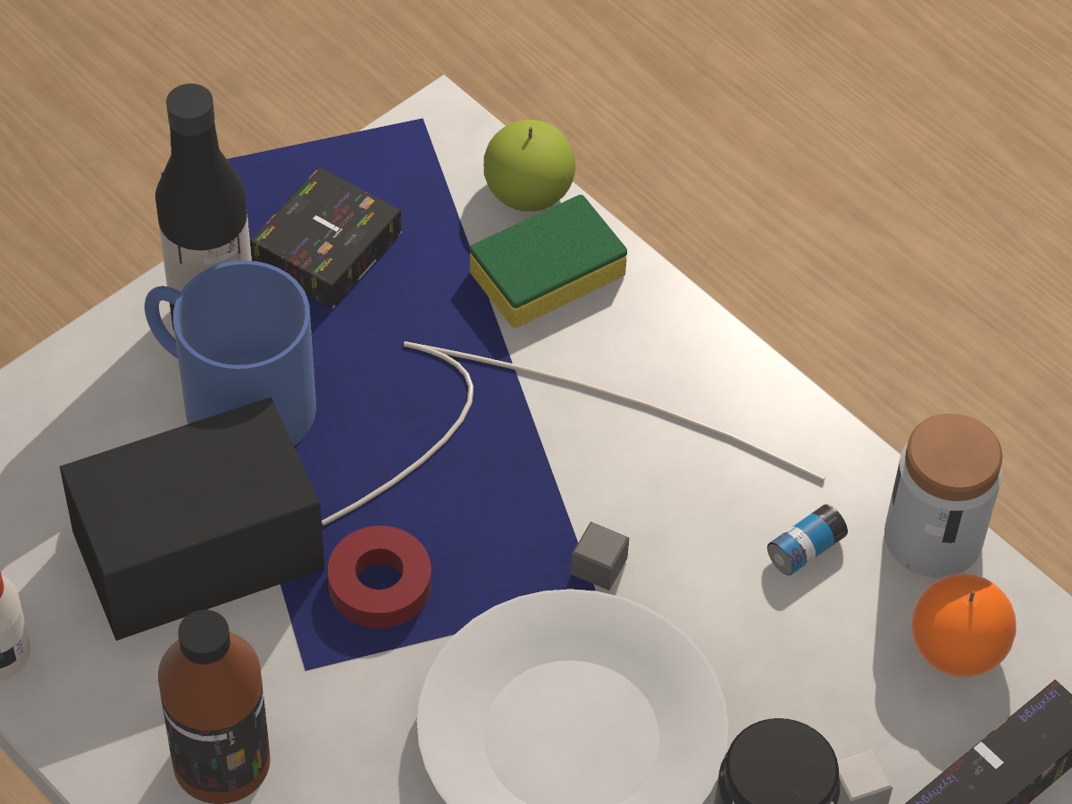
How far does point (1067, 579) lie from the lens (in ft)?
8.66

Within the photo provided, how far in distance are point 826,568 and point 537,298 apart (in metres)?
0.28

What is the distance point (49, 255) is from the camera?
283.6 centimetres

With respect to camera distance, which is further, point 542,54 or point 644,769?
point 542,54

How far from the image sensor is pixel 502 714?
1.81m

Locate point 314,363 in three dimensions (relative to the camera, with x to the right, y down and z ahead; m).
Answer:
(-0.155, -0.027, 1.971)

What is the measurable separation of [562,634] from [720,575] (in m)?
0.12

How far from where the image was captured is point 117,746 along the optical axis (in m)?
1.79

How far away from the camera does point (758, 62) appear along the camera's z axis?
9.886ft

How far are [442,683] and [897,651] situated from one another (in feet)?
0.99

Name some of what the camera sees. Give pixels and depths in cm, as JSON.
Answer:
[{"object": "block", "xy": [599, 556], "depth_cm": 184.9}]

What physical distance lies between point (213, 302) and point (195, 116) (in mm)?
160

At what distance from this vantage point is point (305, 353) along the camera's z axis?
6.131ft

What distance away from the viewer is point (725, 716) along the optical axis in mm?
1787

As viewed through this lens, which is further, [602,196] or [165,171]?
[602,196]

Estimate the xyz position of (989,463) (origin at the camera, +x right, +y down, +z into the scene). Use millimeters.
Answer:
(292, 39, 1805)

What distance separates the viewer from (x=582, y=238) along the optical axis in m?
2.00

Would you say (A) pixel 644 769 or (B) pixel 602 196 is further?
(B) pixel 602 196
